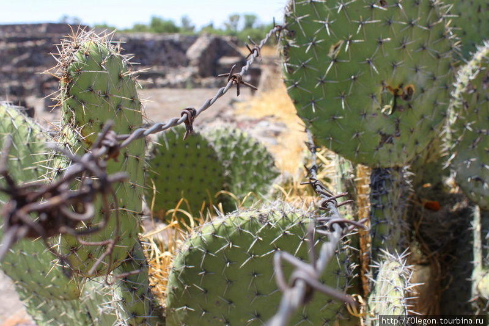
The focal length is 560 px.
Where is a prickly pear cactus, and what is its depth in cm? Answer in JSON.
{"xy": [79, 130], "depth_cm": 59.1}
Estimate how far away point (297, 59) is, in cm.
80.4
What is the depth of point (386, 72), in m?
0.792
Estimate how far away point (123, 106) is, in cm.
62.4
